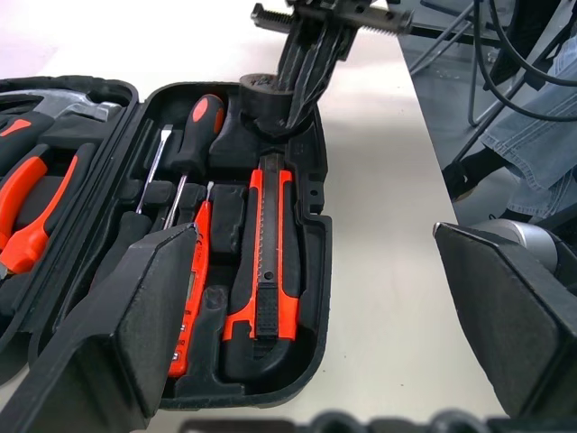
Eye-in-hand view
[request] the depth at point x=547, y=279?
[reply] 6.8 centimeters
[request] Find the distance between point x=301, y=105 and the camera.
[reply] 24.7 centimeters
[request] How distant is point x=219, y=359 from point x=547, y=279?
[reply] 14.3 centimeters
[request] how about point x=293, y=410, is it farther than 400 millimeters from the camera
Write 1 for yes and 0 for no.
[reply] 0
